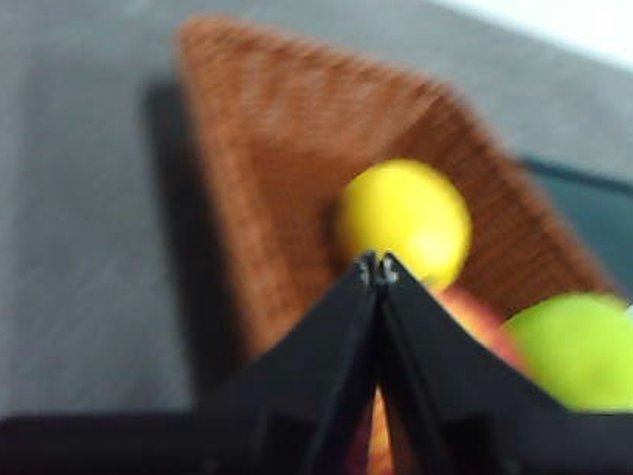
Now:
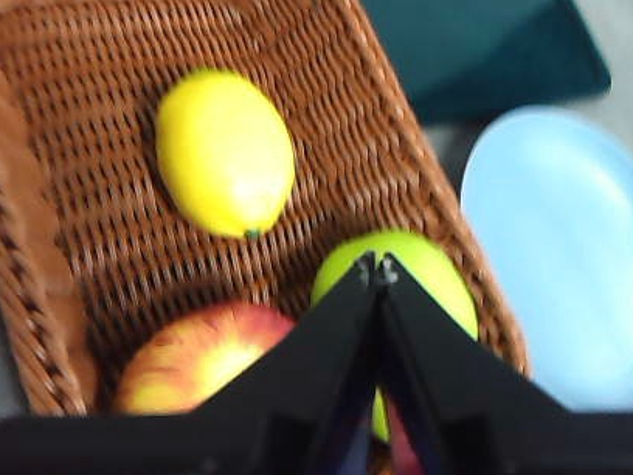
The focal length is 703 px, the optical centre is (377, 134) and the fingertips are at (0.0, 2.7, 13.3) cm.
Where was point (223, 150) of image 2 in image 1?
[405, 208]
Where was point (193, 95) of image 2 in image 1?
[377, 175]
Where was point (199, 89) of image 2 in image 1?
[382, 173]
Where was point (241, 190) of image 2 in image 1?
[420, 240]
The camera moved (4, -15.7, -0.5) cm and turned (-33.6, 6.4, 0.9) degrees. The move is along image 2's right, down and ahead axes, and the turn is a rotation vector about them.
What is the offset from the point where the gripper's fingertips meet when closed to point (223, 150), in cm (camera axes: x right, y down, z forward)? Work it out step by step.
Match in image 1: (405, 208)
Lens distortion: small
Without the rotation = (405, 208) rotated by (33.6, -6.4, -0.9) degrees = (320, -234)
Parallax in y = -234 - 150 = -384 px
Pixels from centre = -234 - 134 = -368 px
Depth = (focal length * move down - pixels from centre * move ahead) / parallax = (703 * (-15.7) - (-368) * (-0.5)) / (-384) = (-11037.1 - 184) / (-384) = -11221.1 / (-384) = 29.2 cm
Right of the camera = (x - centre x) * depth / focal length = (223 - 377) * 29.2 / 703 = -6.4 cm
Down from the camera = (y - centre y) * depth / focal length = (150 - 134) * 29.2 / 703 = 0.7 cm
Offset = (right, down, depth) - fingertips = (-6.4, 0.7, 29.2) - (0.0, 2.7, 13.3) = (-6.4, -2.0, 15.9) cm
Would closing now pinch that exact spot? no
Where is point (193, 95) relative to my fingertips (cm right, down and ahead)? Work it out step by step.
Match in image 1: (377, 175)
Lens distortion: small
Without the rotation = (377, 175) rotated by (33.6, -6.4, -0.9) degrees = (286, -277)
Parallax in y = -277 - 95 = -372 px
Pixels from centre = -277 - 134 = -411 px
Depth = (focal length * move down - pixels from centre * move ahead) / parallax = (703 * (-15.7) - (-411) * (-0.5)) / (-372) = (-11037.1 - 205.5) / (-372) = -11242.6 / (-372) = 30.2 cm
Right of the camera = (x - centre x) * depth / focal length = (193 - 377) * 30.2 / 703 = -7.9 cm
Down from the camera = (y - centre y) * depth / focal length = (95 - 134) * 30.2 / 703 = -1.7 cm
Offset = (right, down, depth) - fingertips = (-7.9, -1.7, 30.2) - (0.0, 2.7, 13.3) = (-7.9, -4.4, 16.9) cm
Would closing now pinch that exact spot? no
